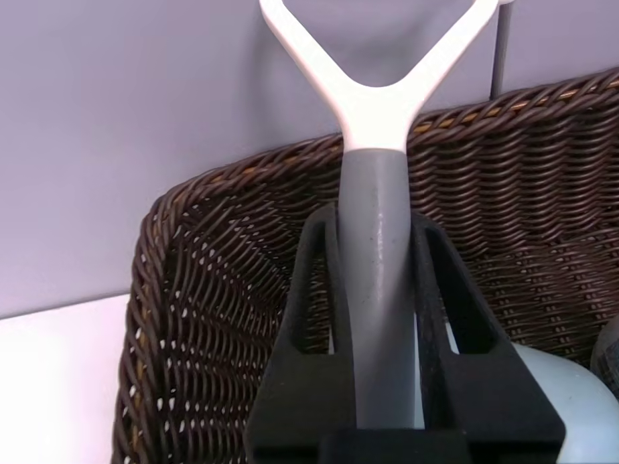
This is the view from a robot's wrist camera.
Distance of point 410,20 from the lens? Answer in centimeters. Number only.
15.2
Is the peeler at 376,195 further away from the camera than point 238,315?
No.
How far does point 222,430 lie from the point of view of this shot? Answer in centimeters. Number only.
18.9
How far away from the viewer does point 556,225 sit? Answer in centimeters. Number only.
23.7
What is the true 3D distance from point 563,229 to the peeler at 376,195? Answer in centimeters. Number only.
17.4
Estimate how far from the lens point 563,229 is. Answer in centimeters. Number only.
23.8
